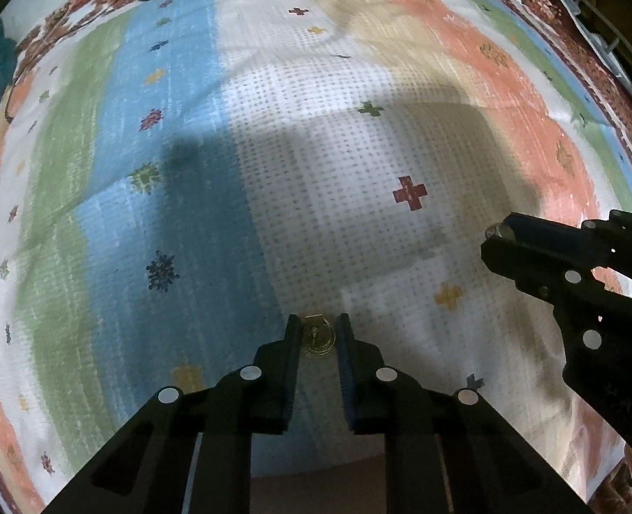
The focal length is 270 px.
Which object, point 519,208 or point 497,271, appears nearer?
point 497,271

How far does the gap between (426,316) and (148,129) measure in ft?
0.666

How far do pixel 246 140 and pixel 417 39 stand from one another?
0.182 metres

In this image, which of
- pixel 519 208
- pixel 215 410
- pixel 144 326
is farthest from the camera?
pixel 519 208

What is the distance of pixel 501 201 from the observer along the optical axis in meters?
0.136

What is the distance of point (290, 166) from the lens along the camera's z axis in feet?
0.436

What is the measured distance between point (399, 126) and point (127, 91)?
214 mm

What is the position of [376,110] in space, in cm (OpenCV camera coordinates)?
(3.6, -8.8, 14.1)

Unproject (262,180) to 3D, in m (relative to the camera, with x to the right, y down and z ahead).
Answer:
(-0.027, -0.039, 0.131)

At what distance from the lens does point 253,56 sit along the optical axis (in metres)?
0.151

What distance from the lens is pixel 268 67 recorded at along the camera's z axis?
0.474 feet

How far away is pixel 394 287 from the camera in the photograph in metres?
0.124

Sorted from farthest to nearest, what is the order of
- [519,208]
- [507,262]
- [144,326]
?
[519,208]
[144,326]
[507,262]

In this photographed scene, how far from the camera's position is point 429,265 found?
4.98 inches

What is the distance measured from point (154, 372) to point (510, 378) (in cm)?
19.7

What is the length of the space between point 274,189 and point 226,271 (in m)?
0.047

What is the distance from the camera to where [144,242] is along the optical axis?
0.124 metres

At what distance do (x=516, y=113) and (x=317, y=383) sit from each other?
25.0cm

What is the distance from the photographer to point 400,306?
0.122 m

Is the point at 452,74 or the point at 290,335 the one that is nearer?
the point at 290,335

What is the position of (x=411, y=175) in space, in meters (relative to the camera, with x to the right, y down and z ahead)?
(0.052, -0.045, 0.135)

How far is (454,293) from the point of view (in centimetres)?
12.4

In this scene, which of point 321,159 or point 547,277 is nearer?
point 547,277
